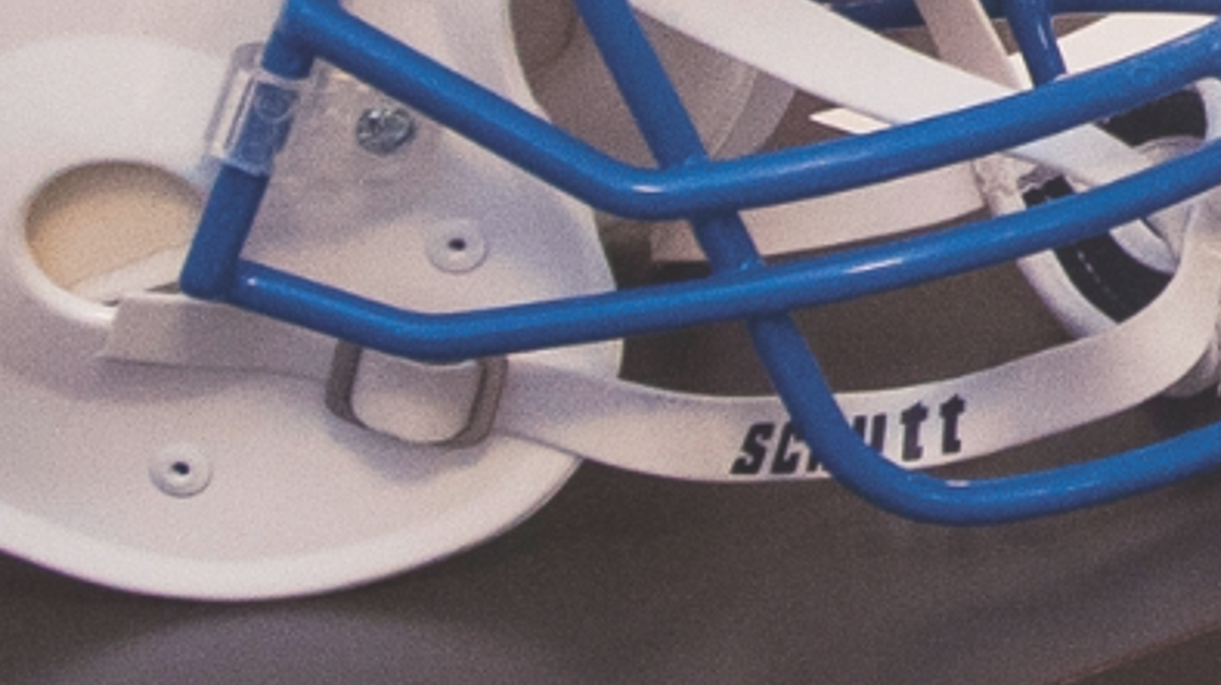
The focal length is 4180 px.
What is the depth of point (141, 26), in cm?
70.8
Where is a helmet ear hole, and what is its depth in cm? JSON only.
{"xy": [110, 227], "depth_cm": 72.7}
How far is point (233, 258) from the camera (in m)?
0.704
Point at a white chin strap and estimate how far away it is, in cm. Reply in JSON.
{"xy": [838, 75], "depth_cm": 70.1}
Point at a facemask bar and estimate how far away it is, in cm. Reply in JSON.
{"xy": [850, 156], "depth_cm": 68.2}
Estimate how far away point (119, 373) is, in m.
0.728
